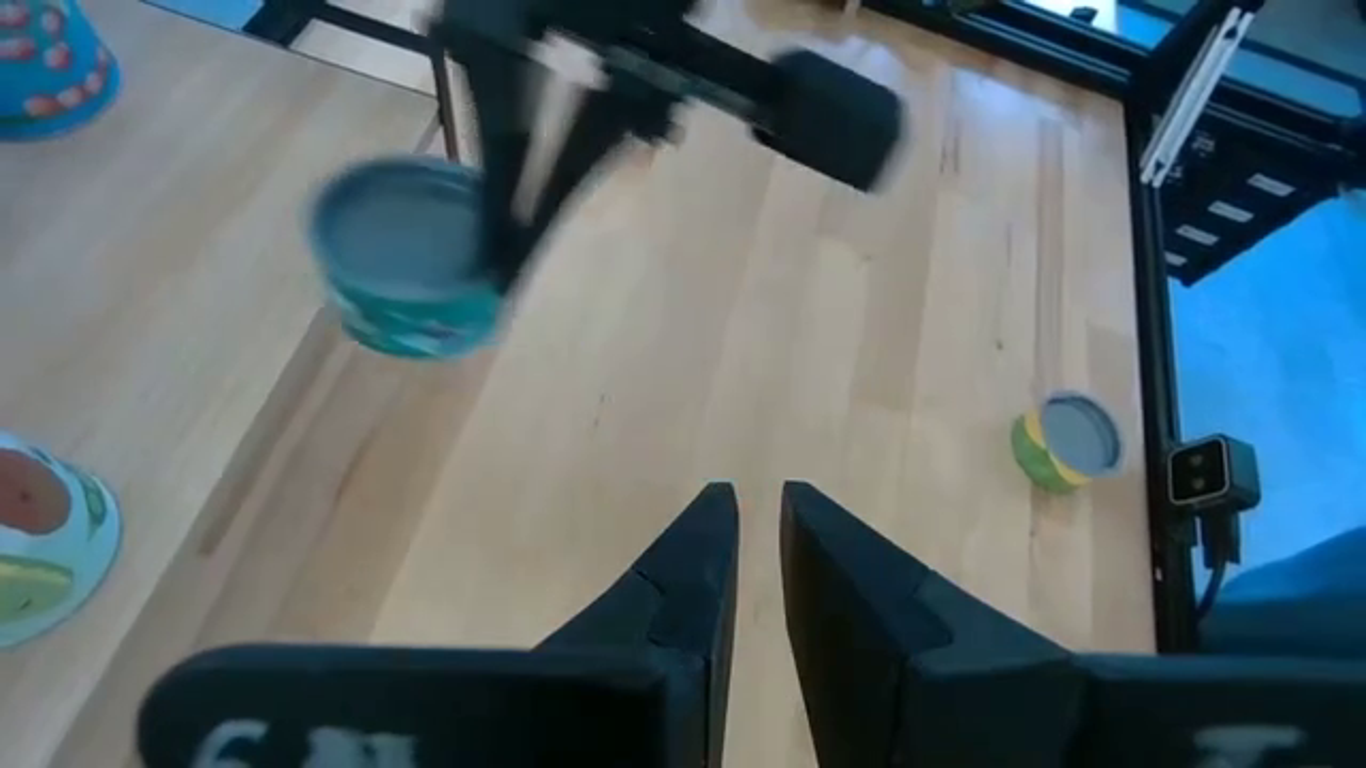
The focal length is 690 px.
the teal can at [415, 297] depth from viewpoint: 21.0 centimeters
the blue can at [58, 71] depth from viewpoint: 27.8 centimeters
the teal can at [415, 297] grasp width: 4.7 centimeters
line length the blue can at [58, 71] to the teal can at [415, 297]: 21.1 centimeters
